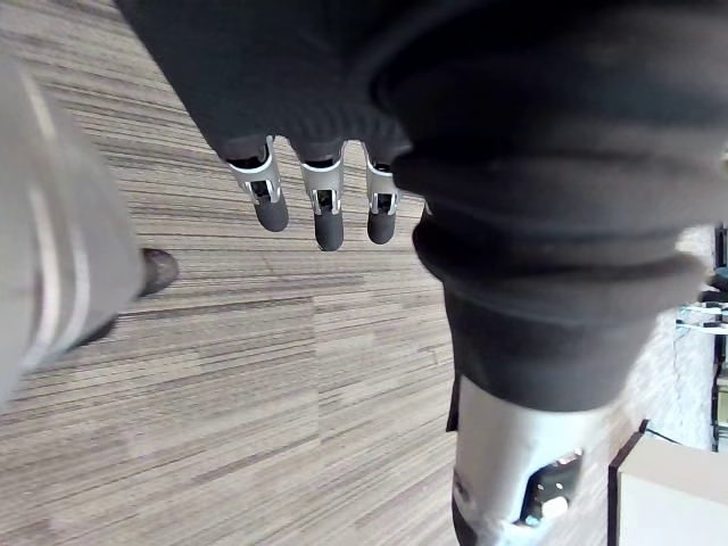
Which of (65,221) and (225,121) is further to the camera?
(65,221)

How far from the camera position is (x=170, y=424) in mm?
517

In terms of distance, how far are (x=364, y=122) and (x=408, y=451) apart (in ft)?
2.97

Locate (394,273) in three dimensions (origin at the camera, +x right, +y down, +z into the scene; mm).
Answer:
(48, -26, 791)

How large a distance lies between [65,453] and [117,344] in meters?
0.15

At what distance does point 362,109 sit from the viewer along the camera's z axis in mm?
71

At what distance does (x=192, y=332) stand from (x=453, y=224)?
1.836 feet

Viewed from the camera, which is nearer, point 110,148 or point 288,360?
point 110,148

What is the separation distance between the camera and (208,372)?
0.55 m

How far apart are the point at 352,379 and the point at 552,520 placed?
673mm

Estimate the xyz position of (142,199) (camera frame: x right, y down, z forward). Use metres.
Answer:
(-0.321, -0.119, 0.476)

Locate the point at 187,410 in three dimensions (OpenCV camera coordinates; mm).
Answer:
(-289, 194, 531)

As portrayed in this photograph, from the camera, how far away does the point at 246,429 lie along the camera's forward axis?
0.59m

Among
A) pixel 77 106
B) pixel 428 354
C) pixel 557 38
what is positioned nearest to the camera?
pixel 557 38

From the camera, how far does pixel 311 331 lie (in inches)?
26.05

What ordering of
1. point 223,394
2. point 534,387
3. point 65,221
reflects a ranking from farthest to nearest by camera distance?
point 223,394 > point 65,221 > point 534,387

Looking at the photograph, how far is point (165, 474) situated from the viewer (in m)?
0.52

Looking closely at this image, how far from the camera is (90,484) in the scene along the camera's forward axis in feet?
1.51

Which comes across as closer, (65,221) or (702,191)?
(702,191)

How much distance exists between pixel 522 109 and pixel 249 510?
0.74 m

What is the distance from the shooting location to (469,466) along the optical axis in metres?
0.08

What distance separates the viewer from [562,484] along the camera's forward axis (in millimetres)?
74

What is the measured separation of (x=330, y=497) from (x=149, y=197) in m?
0.65
